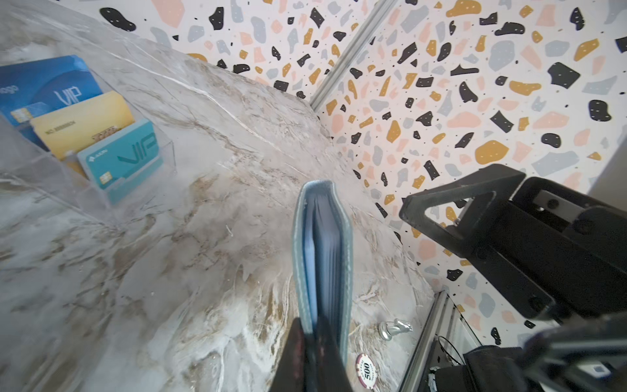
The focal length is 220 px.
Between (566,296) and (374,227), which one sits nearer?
(566,296)

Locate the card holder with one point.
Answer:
(322, 250)

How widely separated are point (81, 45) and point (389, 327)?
0.615 metres

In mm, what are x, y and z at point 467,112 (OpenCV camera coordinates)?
(415, -229, 581)

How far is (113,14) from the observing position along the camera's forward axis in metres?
0.384

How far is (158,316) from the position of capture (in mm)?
206

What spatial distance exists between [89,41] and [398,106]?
694 mm

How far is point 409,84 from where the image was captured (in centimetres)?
65.0

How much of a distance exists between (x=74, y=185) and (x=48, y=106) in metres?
0.066

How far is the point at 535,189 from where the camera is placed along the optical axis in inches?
5.73

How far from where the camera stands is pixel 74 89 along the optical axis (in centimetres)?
21.2

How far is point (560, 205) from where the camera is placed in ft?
0.438

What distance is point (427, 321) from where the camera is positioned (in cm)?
50.6

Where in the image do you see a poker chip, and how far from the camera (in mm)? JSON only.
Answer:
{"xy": [366, 371], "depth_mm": 317}

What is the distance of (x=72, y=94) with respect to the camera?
0.210 meters

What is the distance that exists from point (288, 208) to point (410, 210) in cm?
28.5

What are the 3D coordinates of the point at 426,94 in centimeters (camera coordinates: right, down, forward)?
(33.4, -29.5, 62.7)

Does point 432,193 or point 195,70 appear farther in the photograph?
point 195,70

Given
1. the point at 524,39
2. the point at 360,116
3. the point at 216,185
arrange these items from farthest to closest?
the point at 360,116, the point at 524,39, the point at 216,185
